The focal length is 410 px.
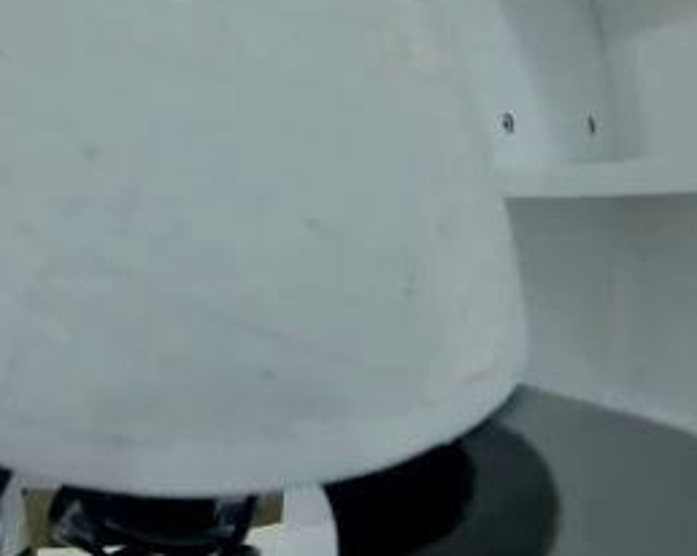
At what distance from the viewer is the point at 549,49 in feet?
1.021

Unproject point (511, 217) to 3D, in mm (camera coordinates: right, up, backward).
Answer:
(116, 38, -302)

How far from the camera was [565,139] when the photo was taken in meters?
0.327

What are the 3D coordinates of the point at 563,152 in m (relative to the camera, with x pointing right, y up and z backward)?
(0.176, 0.088, -0.326)

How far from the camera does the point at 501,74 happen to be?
284 millimetres

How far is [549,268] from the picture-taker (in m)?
0.335

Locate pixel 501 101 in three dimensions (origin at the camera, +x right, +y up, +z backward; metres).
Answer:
(0.115, 0.118, -0.286)

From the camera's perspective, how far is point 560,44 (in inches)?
12.56

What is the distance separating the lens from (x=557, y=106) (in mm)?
320

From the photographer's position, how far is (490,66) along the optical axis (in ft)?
0.911

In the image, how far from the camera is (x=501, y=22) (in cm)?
28.0

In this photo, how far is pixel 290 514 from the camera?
2.031 feet
